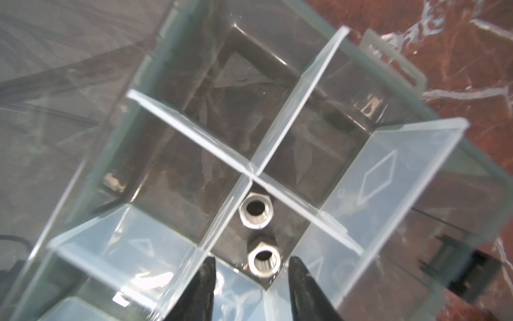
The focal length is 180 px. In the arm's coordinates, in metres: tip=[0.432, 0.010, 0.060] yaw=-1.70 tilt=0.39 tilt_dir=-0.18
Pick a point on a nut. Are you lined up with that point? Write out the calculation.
Nut: pixel (264, 260)
Where the gripper would land: (247, 225)
Error right in the image ≈ 0.013 m
Error up in the image ≈ -0.024 m
Image right, in the arm's axes = (cos(yaw), sin(yaw)) = (cos(-1.70), sin(-1.70)) = (-0.129, -0.992)
Image up, in the arm's axes = (-sin(yaw), cos(yaw)) = (0.992, -0.129)
Move = error right * image right + error up * image up = 0.013 * (-0.129, -0.992) + (-0.024) * (0.992, -0.129) = (-0.025, -0.010) m
Target = tip + move = (0.432, 0.010) + (-0.025, -0.010) = (0.407, 0.000) m
Distance to move = sqrt((-0.025)^2 + (-0.010)^2) = 0.027 m
Lined up (within 0.02 m)? 0.027 >= 0.02, so no
